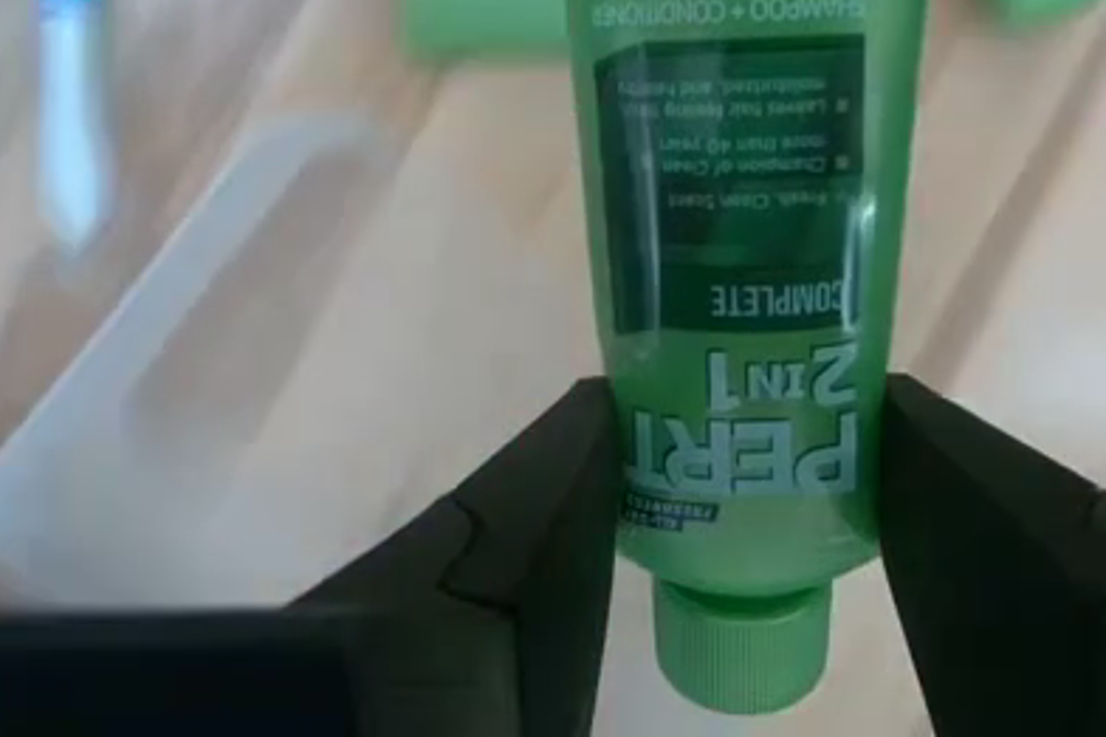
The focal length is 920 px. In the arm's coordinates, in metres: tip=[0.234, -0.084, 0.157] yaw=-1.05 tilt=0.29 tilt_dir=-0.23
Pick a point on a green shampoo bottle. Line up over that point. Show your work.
Green shampoo bottle: pixel (732, 272)
Where the gripper would land: (750, 396)
Offset right in the image ≈ -0.009 m
Offset up in the image ≈ 0.019 m
Image right, in the arm's axes = (cos(yaw), sin(yaw)) = (cos(-1.05), sin(-1.05)) = (0.498, -0.867)
Image up, in the arm's axes = (-sin(yaw), cos(yaw)) = (0.867, 0.498)
Move = offset right · image right + offset up · image up = -0.009 · (0.498, -0.867) + 0.019 · (0.867, 0.498) = (0.012, 0.017) m
Goal = tip + move = (0.234, -0.084) + (0.012, 0.017) = (0.246, -0.067) m
Length of the move = √(0.012² + 0.017²) = 0.021 m
Lined up already (within 0.02 m)? 0.021 ≥ 0.02, so no
